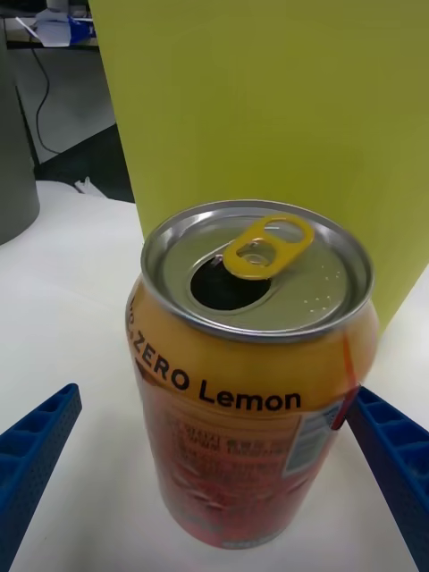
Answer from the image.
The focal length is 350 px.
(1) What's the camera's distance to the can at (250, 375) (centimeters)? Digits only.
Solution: 6.9
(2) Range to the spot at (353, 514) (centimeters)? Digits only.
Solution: 14.6
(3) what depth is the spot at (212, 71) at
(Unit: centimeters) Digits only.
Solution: 10.6
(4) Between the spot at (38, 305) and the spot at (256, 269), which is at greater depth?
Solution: spot at (38, 305)
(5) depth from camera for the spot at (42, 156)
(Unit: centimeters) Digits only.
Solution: 220.8
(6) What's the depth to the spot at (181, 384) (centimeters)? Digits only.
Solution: 7.3
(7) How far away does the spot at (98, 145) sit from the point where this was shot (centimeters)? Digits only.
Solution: 260.1
